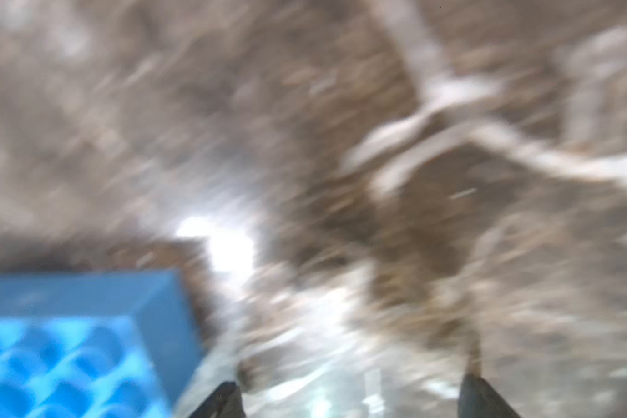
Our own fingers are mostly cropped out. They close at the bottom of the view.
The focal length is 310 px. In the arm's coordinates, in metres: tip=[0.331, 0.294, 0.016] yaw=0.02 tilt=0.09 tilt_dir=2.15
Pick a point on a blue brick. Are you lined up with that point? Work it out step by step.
Blue brick: pixel (49, 352)
Where the gripper would land: (355, 386)
Gap right in the image ≈ -0.070 m
Gap up in the image ≈ 0.030 m
Image right, in the arm's axes = (cos(yaw), sin(yaw)) = (cos(0.02), sin(0.02)) = (1.000, 0.020)
Image up, in the arm's axes = (-sin(yaw), cos(yaw)) = (-0.020, 1.000)
Move = gap right × image right + gap up × image up = -0.070 × (1.000, 0.020) + 0.030 × (-0.020, 1.000) = (-0.071, 0.029) m
Target = tip + move = (0.331, 0.294) + (-0.071, 0.029) = (0.260, 0.323) m
Length of the move = √((-0.071)² + 0.029²) = 0.077 m
Lined up (within 0.02 m)? 0.077 ≥ 0.02, so no
